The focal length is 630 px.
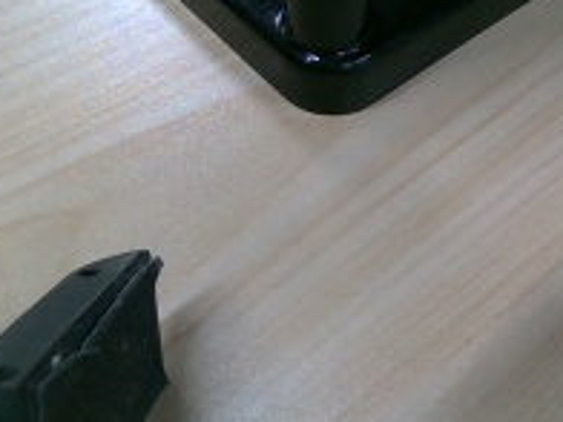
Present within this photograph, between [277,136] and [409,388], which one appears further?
[277,136]

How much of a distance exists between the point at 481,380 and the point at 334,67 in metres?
0.064

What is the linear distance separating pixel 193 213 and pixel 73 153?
0.029 metres

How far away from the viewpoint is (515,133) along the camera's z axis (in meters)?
0.126

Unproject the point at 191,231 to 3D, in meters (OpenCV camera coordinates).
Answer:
(-0.017, 0.004, 0.119)

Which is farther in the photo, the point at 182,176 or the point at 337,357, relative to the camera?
the point at 182,176

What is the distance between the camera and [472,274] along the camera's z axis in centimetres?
11.0

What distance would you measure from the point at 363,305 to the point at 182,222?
38 millimetres

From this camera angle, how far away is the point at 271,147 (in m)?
0.127

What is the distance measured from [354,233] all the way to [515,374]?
0.038m

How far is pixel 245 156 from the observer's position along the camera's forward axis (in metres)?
0.127

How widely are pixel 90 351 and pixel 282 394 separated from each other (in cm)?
4.0

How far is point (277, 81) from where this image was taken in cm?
13.3

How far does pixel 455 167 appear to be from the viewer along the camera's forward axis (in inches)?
4.81

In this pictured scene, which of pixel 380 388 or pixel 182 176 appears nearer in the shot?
pixel 380 388

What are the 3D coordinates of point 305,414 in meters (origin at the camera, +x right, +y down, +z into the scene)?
(0.004, 0.033, 0.099)

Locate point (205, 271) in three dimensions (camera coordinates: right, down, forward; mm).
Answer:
(-14, 11, 114)

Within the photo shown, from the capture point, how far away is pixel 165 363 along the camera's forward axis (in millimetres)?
104

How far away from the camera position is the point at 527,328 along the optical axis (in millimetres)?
104

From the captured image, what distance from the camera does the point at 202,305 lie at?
11.0 cm

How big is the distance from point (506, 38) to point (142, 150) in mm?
84
